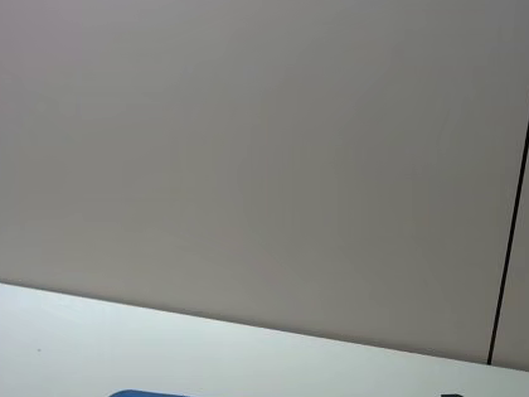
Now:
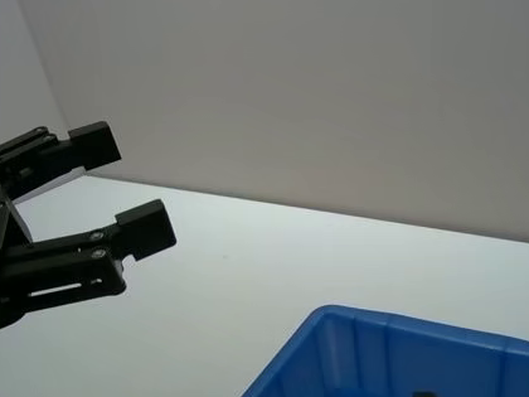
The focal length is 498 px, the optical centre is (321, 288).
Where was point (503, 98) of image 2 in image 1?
[291, 221]
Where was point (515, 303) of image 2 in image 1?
[301, 386]
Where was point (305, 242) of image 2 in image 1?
[122, 336]
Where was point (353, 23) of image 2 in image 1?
[171, 150]
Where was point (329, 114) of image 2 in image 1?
[150, 221]
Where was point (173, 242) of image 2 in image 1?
out of view
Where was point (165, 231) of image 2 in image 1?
out of view
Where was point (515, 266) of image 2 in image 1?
[305, 356]
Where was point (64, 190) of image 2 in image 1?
out of view
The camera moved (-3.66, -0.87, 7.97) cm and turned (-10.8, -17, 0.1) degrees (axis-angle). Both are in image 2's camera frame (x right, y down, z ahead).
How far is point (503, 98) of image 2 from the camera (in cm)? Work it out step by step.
Same point in image 1: (291, 221)
Lens distortion: small
Without the rotation = (291, 221) rotated by (10.8, 17, -0.1) degrees = (443, 118)
Shift in x = 443 - 503 = -60 px
Pixels from centre = 443 - 321 = 122 px
Depth = (focal length * move right - pixels from centre * move ahead) / shift = (498 * (-3.66) - 122 * 7.97) / (-60) = (-1822.68 - 972.34) / (-60) = -2795.02 / (-60) = 46.6 cm
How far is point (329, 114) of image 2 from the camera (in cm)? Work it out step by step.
Same point in image 1: (150, 221)
Lens distortion: small
Without the rotation = (150, 221) rotated by (10.8, 17, -0.1) degrees = (300, 128)
Shift in x = 300 - 329 = -29 px
Pixels from centre = 300 - 321 = -21 px
Depth = (focal length * move right - pixels from centre * move ahead) / shift = (498 * (-3.66) - (-21) * 7.97) / (-29) = (-1822.68 - (-167.37)) / (-29) = -1655.31 / (-29) = 57.1 cm
